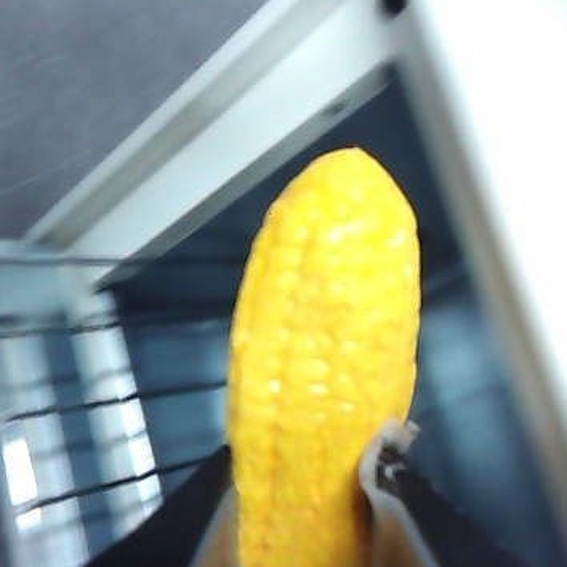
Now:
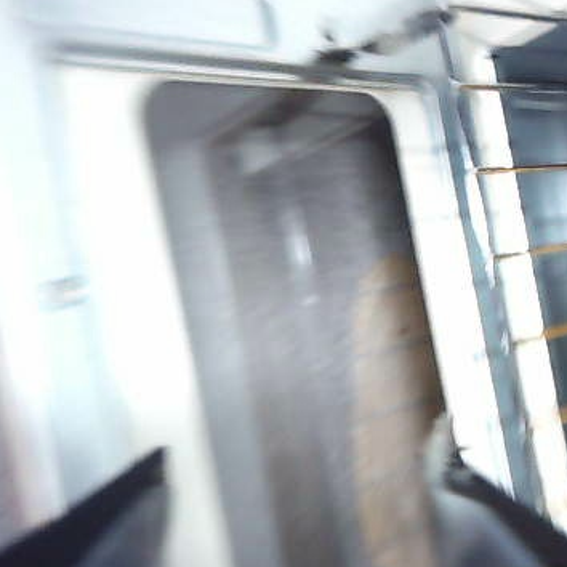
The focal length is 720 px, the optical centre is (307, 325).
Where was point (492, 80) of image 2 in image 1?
[100, 318]
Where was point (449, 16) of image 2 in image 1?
[48, 263]
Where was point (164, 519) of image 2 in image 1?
on the gripper
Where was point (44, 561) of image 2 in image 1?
on the gripper
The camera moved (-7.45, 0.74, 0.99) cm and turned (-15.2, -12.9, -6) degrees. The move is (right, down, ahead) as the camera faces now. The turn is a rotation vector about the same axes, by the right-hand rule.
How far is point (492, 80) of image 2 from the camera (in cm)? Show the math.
Match in image 1: (100, 318)
Lens distortion: small
Corrected for the turn = (100, 318) rotated by (15.2, 12.9, 6) degrees = (275, 112)
Shift in x = 275 - 492 = -217 px
Pixels from centre = 275 - 307 = -32 px
Depth = (focal length * move right - pixels from centre * move ahead) / shift = (720 * (-7.45) - (-32) * 0.99) / (-217) = (-5364 - (-31.68)) / (-217) = -5332.32 / (-217) = 24.6 cm
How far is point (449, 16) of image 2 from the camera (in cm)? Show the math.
Match in image 1: (48, 263)
Lens distortion: small
Corrected for the turn = (48, 263) rotated by (15.2, 12.9, 6) degrees = (228, 50)
Shift in x = 228 - 449 = -221 px
Pixels from centre = 228 - 307 = -79 px
Depth = (focal length * move right - pixels from centre * move ahead) / shift = (720 * (-7.45) - (-79) * 0.99) / (-221) = (-5364 - (-78.21)) / (-221) = -5285.79 / (-221) = 23.9 cm
